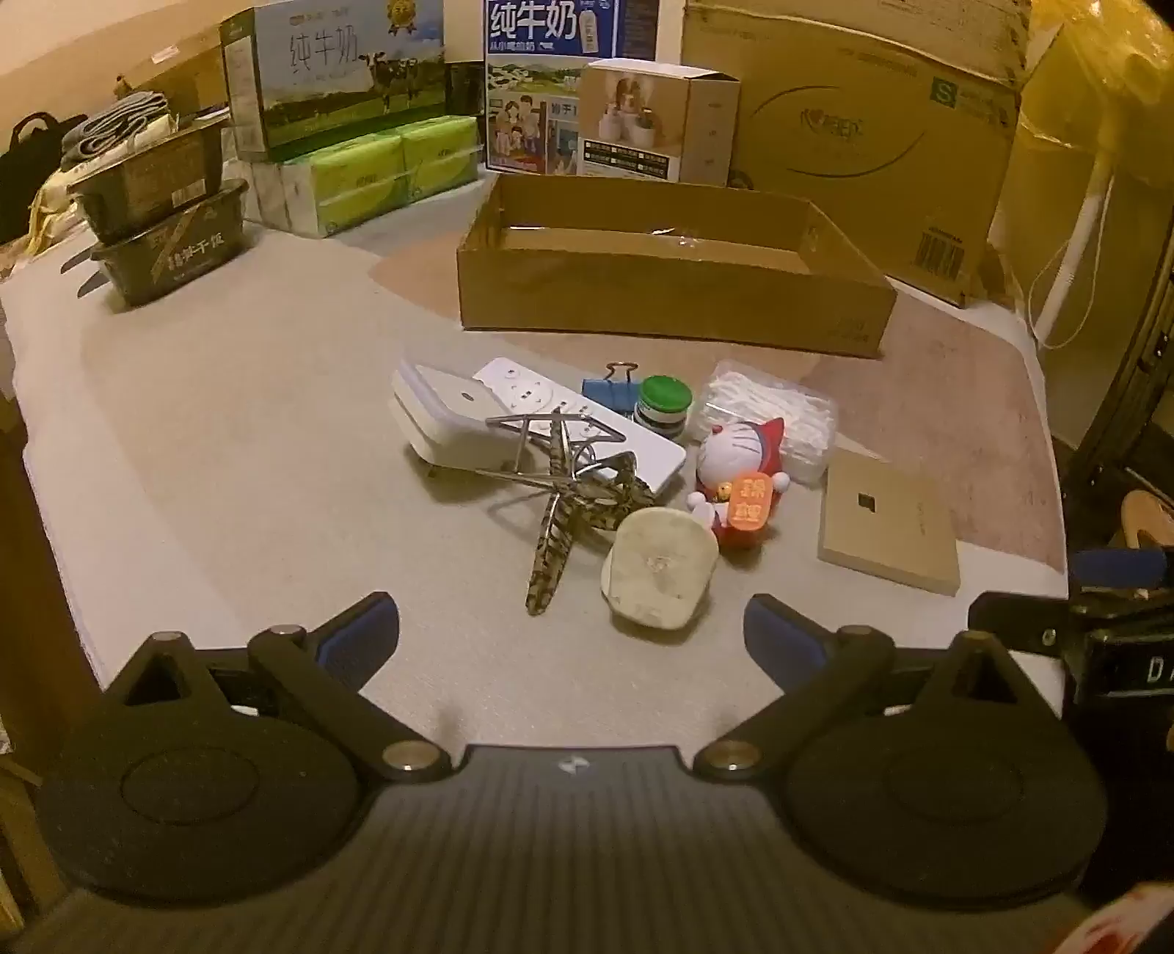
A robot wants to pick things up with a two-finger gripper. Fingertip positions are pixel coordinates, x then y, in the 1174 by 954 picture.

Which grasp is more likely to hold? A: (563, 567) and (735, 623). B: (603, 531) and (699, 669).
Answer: A

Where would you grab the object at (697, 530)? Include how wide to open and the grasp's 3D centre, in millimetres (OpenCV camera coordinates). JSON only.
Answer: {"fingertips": [[580, 564], [726, 605]], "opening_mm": 67, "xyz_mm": [35, 53, 234]}

